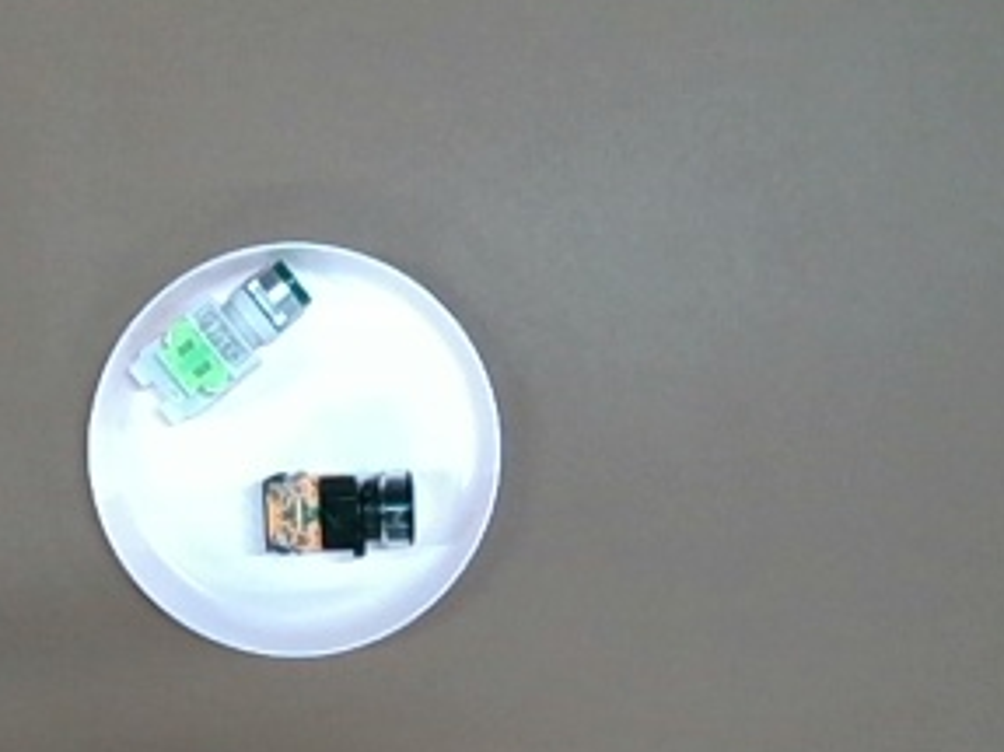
1. With sorted(objs, key=lambda o: o.x), would the orange switch appear after or before a detection at the image's centre column?
Before.
2. If the image is split into two equal columns numbered 0 and 1 from the right, which holds the orange switch, column 1 or column 0?
Column 1.
